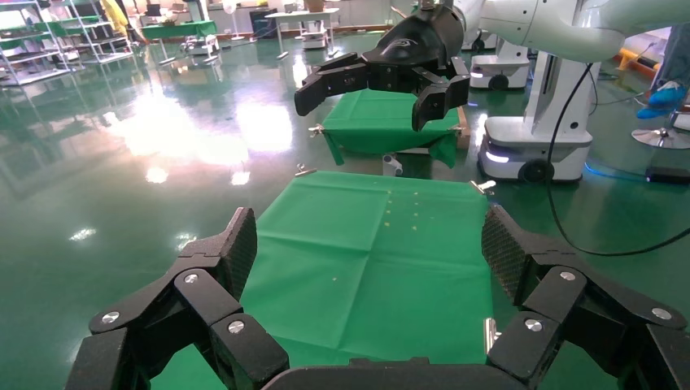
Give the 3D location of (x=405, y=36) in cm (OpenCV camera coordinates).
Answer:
(5.7, -15.5, 33.4)

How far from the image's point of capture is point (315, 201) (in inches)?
39.19

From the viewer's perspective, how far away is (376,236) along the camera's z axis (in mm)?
870

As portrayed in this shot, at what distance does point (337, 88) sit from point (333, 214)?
0.637 metres

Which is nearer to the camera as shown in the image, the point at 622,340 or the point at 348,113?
the point at 622,340

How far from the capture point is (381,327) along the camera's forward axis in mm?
656

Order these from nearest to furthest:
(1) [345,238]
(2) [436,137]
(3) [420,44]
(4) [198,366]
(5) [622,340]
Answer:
(5) [622,340]
(3) [420,44]
(4) [198,366]
(1) [345,238]
(2) [436,137]

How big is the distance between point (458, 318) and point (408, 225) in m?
0.293

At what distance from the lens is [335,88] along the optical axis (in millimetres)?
328

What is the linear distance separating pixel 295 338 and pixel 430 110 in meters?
0.494

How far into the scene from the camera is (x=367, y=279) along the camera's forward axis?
29.71 inches

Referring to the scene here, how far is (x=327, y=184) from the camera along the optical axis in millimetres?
1076

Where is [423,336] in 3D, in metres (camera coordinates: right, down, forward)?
(0.140, 0.249, 0.638)

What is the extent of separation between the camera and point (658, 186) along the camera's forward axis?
1.551 m

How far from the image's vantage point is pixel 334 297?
71.3 cm

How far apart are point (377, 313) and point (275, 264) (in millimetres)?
251

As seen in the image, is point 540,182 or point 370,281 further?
point 540,182

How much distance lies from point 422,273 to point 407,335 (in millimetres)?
164

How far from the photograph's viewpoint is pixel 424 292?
72.7 centimetres

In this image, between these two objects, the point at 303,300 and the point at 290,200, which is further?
the point at 290,200

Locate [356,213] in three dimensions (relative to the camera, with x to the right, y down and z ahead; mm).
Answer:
(29, 37, 952)

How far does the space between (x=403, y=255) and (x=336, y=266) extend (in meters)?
0.159

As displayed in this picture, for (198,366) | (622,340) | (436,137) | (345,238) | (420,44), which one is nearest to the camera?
(622,340)
